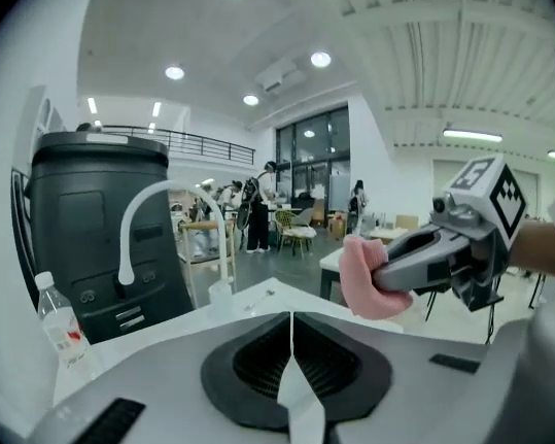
Question: Tell me which of the point at (x=231, y=110) and the point at (x=416, y=185) sits nearer to the lens. Return JSON.
Answer: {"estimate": "point at (x=416, y=185)"}

Question: Tell me which of the point at (x=406, y=139) and the point at (x=223, y=125) sits nearer to the lens. Return JSON.
Answer: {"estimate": "point at (x=406, y=139)"}

Question: Tell me which of the point at (x=300, y=186) and the point at (x=268, y=308) sits nearer to the lens. Return JSON.
Answer: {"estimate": "point at (x=268, y=308)"}

